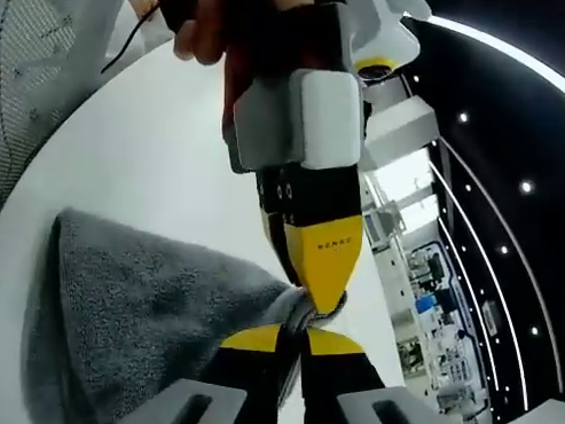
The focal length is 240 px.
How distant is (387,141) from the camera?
400.6cm

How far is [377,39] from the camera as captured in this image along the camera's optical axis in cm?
8.9

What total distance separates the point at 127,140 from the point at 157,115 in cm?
7.2

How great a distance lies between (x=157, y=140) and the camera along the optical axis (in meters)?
0.248

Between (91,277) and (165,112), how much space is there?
23.4 cm

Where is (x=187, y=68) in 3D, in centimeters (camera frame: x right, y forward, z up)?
(-18.0, 37.1, 27.0)

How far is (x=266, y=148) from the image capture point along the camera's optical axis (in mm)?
86

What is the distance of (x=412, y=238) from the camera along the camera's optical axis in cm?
619.6

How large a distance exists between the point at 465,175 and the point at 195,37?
210.17 inches

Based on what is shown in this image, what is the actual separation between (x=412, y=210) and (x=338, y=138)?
6.824 meters

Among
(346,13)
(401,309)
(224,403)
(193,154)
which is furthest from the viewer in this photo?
(401,309)

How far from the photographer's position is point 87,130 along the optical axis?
0.539 ft

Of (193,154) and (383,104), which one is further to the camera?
(383,104)

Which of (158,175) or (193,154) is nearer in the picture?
(158,175)

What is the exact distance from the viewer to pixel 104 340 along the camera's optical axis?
0.112 meters

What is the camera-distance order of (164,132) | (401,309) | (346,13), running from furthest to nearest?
(401,309), (164,132), (346,13)

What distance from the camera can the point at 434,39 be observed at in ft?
7.494

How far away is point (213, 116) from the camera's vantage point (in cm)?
38.5

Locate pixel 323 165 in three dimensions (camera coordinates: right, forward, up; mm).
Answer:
(14, 79, 15)

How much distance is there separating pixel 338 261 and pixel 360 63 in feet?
0.351

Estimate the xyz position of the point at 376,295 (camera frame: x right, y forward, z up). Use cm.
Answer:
(37.1, 86.9, -33.0)

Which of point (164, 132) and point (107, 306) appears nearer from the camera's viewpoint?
point (107, 306)

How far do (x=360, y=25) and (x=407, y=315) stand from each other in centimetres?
316.8
